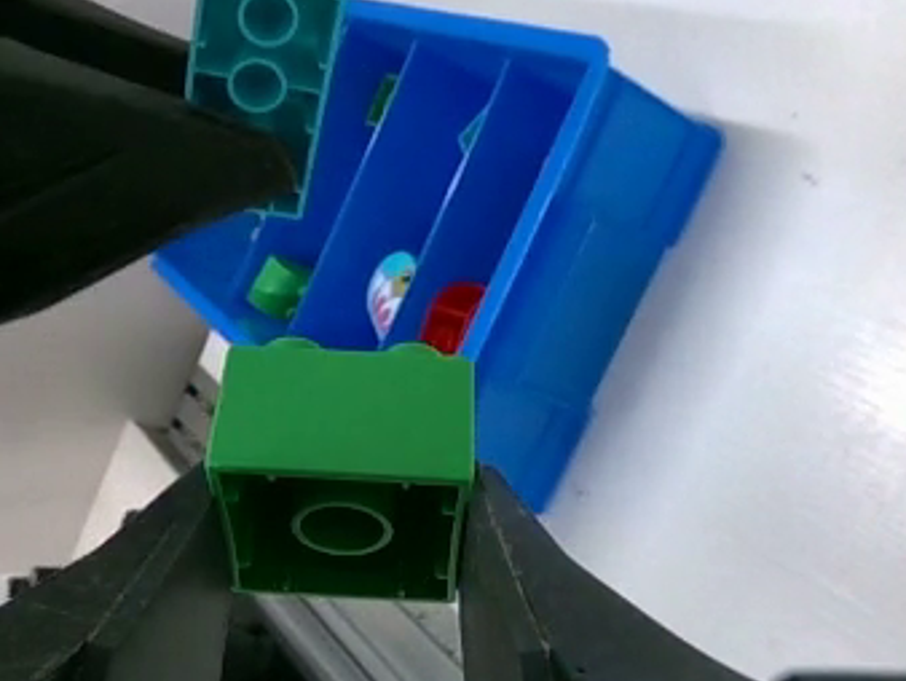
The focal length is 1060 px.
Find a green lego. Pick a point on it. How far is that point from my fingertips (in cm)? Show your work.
Where the fingertips would meet: at (343, 490), depth ~ 14.9 cm
Green lego: at (341, 454), depth ~ 12.4 cm
Ahead = object depth - fingertip depth = 12.4 - 14.9 = -2.5 cm
Right of the fingertips ~ 0.1 cm
Down from the fingertips ~ -0.7 cm
Distance = sqrt(ahead**2 + right**2 + down**2) = sqrt((-2.5)**2 + 0.1**2 + (-0.7)**2) = 2.6 cm
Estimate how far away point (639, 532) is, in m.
0.43
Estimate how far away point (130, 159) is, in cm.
23.2
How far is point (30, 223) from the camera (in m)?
0.23
